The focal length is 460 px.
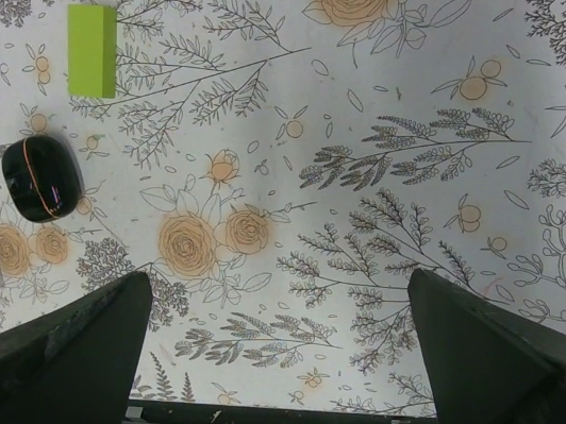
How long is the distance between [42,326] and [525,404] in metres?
0.10

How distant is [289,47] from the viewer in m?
0.24

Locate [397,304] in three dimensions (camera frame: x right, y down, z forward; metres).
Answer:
(0.062, 0.050, 0.247)

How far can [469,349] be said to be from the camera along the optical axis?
10.2cm

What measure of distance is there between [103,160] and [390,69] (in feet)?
0.59

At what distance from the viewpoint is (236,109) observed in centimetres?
25.4

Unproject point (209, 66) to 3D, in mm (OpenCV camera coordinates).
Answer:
(-41, -80, 254)

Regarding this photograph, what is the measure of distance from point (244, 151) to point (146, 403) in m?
0.19

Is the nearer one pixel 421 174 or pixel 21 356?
pixel 21 356

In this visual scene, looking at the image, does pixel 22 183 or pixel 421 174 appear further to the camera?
pixel 22 183

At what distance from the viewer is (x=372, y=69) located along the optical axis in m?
0.23

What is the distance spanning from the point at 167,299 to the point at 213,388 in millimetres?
65

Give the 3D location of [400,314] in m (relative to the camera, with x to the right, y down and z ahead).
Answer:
(0.064, 0.055, 0.247)

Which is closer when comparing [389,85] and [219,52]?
[389,85]

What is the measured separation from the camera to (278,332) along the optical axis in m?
0.27

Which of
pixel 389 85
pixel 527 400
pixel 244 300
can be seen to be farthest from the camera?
pixel 244 300

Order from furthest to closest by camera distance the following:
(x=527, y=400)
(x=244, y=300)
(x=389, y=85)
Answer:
(x=244, y=300), (x=389, y=85), (x=527, y=400)

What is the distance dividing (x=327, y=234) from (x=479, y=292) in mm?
83

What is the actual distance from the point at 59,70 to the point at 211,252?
0.483 ft

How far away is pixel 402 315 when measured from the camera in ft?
0.81

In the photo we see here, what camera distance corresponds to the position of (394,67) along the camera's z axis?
8.87 inches

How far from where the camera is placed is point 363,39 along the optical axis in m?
0.23

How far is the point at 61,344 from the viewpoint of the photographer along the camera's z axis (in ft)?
0.29
